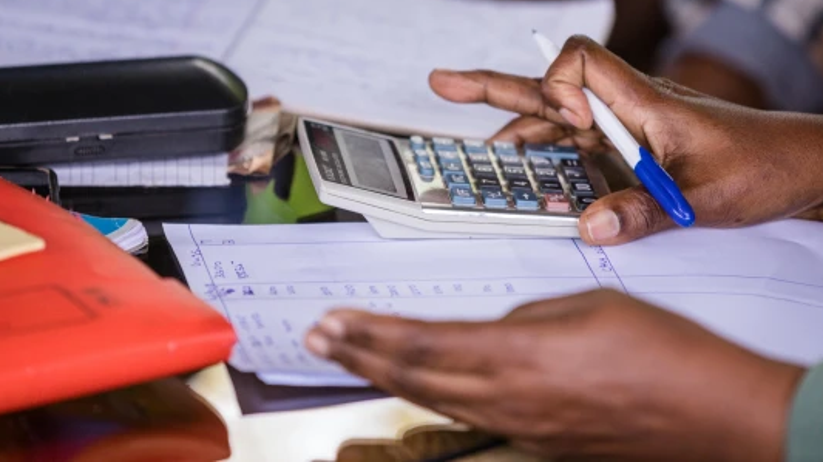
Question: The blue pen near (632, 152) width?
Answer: Approximately 1.1 cm

